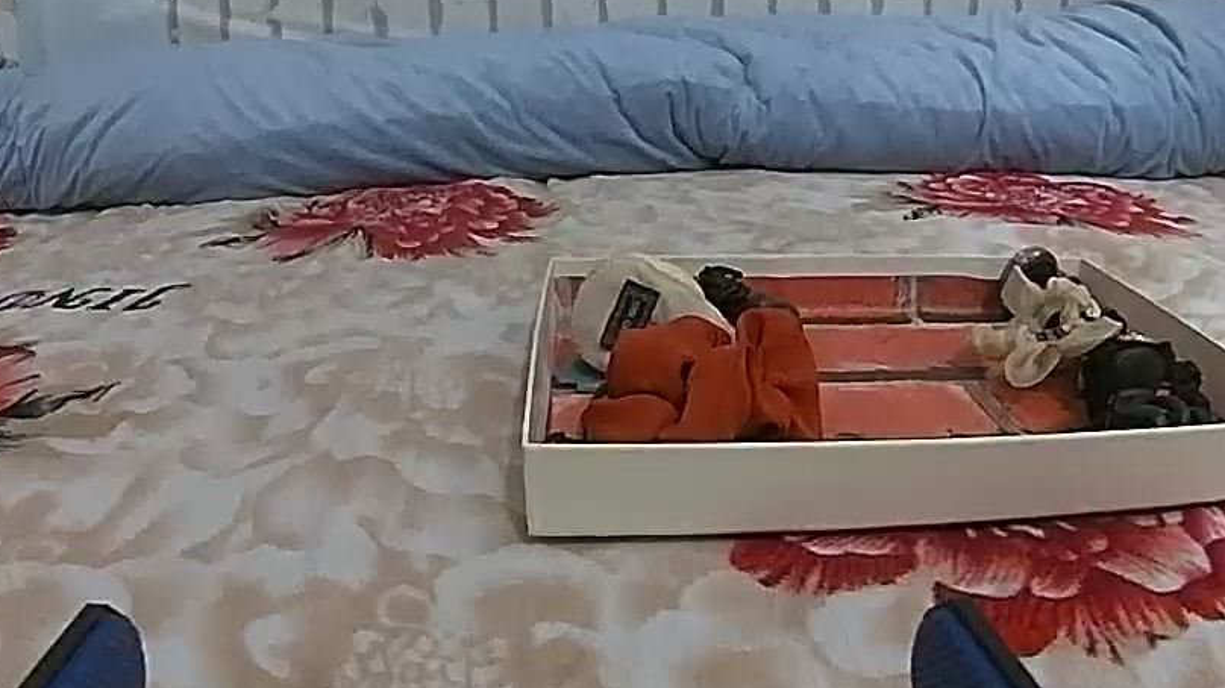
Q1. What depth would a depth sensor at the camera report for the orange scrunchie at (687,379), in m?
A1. 0.331 m.

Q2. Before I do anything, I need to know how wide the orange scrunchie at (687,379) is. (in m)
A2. 0.083 m.

